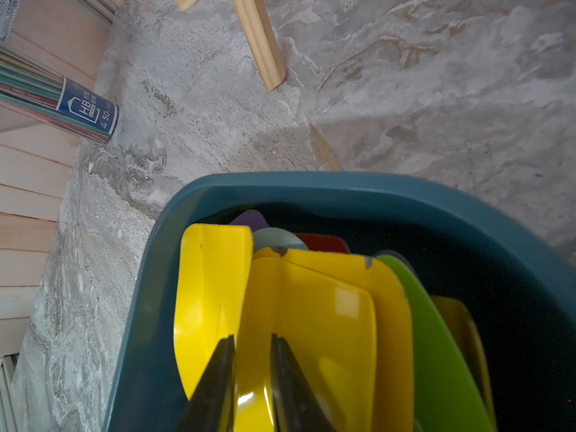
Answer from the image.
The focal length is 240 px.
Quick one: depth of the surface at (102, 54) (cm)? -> Roughly 43.6 cm.
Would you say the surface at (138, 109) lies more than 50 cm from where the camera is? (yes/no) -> No.
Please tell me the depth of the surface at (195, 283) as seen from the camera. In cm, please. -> Roughly 11.2 cm.
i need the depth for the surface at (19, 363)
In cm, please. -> Roughly 37.0 cm.
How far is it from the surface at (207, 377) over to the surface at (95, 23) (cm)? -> Roughly 69.8 cm.
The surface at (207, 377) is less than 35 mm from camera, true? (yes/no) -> No.
